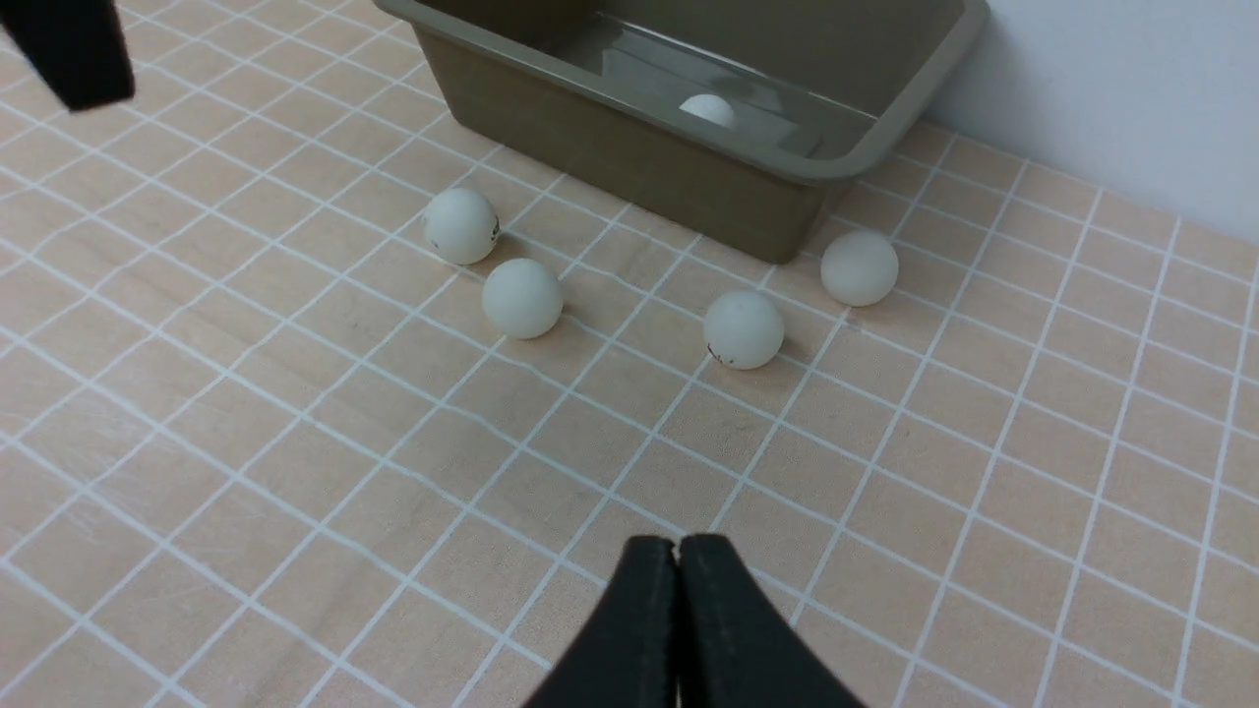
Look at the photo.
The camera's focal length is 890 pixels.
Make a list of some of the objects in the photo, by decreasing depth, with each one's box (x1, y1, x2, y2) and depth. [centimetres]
1. olive green bin: [375, 0, 989, 263]; 58.2 cm
2. white ball: [680, 94, 737, 130]; 53.5 cm
3. white ball: [421, 188, 500, 266]; 46.2 cm
4. white ball: [821, 230, 899, 307]; 46.0 cm
5. white ball: [482, 259, 564, 339]; 43.0 cm
6. white ball: [703, 290, 785, 370]; 42.4 cm

